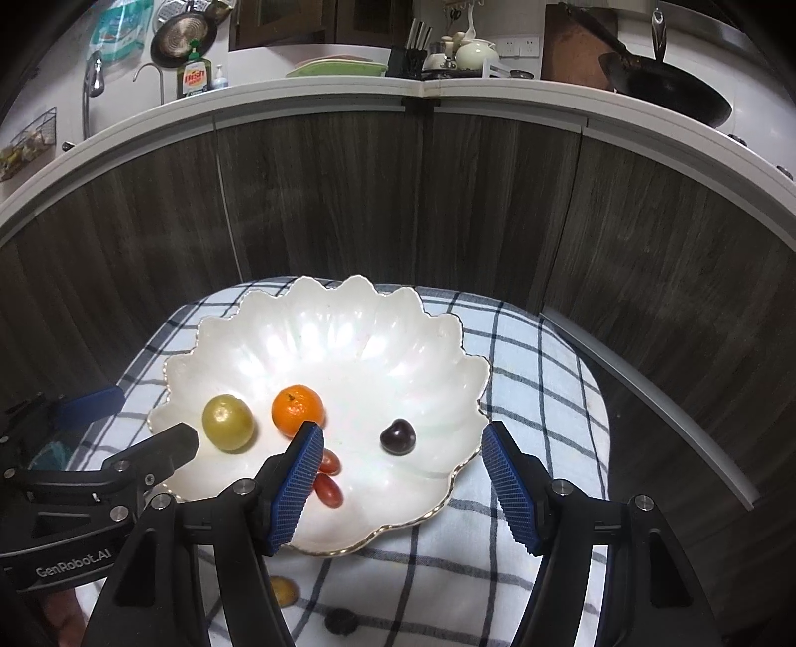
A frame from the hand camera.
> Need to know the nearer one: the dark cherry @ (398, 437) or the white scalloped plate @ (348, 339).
The dark cherry
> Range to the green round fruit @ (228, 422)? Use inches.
8.4 in
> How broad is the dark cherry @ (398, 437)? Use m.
0.030 m
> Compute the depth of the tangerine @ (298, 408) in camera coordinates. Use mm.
235 mm
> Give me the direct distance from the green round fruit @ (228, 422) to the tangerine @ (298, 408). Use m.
0.061 m
